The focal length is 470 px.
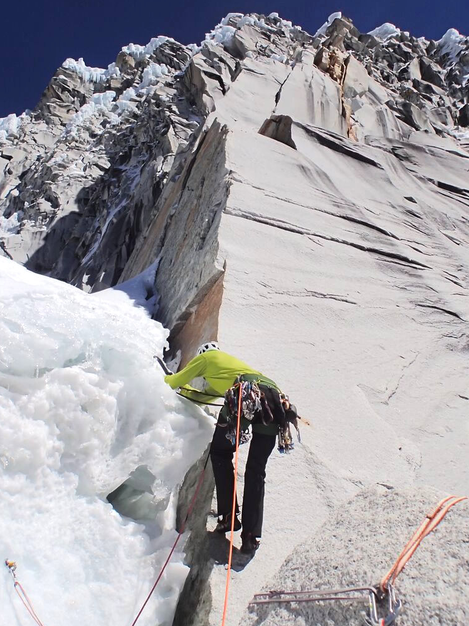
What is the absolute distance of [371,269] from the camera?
6.21 m

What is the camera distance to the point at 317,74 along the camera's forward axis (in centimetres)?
1344

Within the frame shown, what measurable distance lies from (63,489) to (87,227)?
92.1 ft

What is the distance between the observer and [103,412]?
2848 millimetres

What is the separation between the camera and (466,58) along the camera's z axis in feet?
115

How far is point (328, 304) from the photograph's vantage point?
526cm

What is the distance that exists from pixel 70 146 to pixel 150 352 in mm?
41656

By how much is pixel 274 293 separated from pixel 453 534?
134 inches

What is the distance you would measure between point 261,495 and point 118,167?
1135 inches

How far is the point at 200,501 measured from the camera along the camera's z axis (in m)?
2.91

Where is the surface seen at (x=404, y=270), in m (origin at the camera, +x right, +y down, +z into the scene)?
(2.36, -0.60, 6.54)

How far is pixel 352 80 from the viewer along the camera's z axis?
60.3ft

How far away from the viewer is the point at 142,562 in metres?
2.49

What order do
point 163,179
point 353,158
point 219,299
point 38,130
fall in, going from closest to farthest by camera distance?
point 219,299
point 353,158
point 163,179
point 38,130

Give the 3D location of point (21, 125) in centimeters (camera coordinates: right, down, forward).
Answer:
(-2425, -2132, 5306)

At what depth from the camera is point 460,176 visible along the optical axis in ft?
35.4

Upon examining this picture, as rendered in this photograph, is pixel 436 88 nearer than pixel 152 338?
No

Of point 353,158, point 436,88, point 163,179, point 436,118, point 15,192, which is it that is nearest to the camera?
point 353,158

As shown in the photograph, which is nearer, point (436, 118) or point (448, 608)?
point (448, 608)

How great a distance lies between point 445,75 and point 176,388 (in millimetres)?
39106

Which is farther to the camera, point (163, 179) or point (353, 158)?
point (163, 179)

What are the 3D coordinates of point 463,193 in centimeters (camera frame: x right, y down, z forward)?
(488, -256, 1003)

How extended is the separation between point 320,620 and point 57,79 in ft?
215
